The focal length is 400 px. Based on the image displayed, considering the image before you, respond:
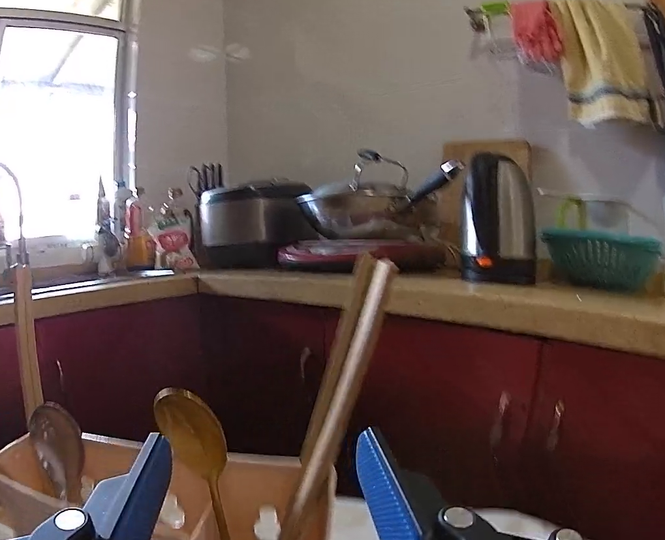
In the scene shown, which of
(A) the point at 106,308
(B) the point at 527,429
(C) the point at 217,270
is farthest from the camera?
(C) the point at 217,270

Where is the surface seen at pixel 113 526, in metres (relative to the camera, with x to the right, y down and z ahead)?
(-0.042, 0.050, 0.058)

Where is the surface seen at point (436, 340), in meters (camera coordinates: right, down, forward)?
(0.146, 0.092, 0.538)

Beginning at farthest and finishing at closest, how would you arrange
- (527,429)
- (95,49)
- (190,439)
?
(95,49) > (527,429) > (190,439)

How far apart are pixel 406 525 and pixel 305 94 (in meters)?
1.498

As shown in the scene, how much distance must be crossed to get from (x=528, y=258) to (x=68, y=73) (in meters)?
1.615

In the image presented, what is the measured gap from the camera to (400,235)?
864mm

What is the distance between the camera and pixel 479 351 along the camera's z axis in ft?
1.634

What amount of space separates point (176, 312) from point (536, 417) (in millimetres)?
723

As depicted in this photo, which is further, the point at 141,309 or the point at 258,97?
the point at 258,97

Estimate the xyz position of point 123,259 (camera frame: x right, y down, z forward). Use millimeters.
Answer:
(-644, -50, 1129)

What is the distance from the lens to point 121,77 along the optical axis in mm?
1333

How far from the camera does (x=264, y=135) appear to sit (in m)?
1.527

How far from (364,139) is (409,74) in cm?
27.0

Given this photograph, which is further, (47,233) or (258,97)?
(258,97)

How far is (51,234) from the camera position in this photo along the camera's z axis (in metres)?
1.129

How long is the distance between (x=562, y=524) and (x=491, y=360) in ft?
0.870

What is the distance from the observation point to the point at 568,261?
0.694m

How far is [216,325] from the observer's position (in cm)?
84.3

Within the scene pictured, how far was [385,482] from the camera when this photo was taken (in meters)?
0.089

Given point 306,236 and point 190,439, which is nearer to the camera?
point 190,439

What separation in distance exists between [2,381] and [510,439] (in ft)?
2.684

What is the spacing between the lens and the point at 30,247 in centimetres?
101.9
